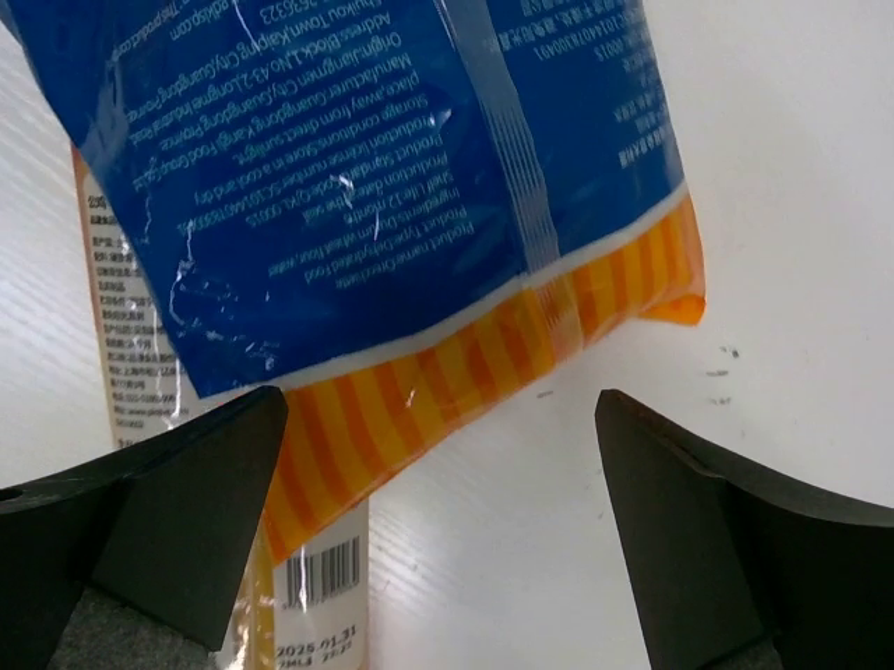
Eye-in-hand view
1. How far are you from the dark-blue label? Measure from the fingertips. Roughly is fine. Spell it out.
Seven centimetres.
